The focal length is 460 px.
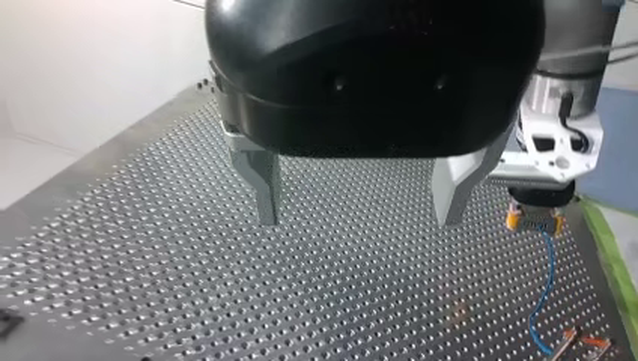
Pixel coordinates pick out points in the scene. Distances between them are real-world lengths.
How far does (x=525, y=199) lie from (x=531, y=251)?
0.667ft

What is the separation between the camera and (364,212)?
710 mm

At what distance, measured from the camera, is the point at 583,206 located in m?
0.891

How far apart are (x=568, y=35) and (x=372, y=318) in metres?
0.357

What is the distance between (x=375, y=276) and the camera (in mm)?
593

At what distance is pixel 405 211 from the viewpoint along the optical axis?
2.420 feet

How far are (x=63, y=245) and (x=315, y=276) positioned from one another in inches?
11.45

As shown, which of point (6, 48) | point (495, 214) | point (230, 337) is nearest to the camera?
point (230, 337)

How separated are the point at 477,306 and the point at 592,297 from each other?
19.8 centimetres

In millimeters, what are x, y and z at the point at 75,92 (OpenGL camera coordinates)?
(-878, 362, -1624)

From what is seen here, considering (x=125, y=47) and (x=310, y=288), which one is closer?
(x=310, y=288)

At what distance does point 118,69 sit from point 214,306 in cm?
130.3

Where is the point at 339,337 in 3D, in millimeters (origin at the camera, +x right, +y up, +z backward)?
(17, -157, -502)

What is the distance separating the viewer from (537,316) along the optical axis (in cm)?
59.6

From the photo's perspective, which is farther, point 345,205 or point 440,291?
point 345,205

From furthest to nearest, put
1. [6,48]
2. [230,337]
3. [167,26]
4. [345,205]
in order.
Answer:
[6,48] > [167,26] > [345,205] > [230,337]

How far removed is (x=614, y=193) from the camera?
958mm

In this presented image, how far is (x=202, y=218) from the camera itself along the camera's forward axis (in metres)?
0.613

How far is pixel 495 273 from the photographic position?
2.147 feet

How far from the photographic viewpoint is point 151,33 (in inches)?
56.46

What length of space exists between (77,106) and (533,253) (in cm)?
158.8

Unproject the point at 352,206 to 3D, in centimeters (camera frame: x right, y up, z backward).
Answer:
(4.5, -1.9, -71.5)

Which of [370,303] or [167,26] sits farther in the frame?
[167,26]
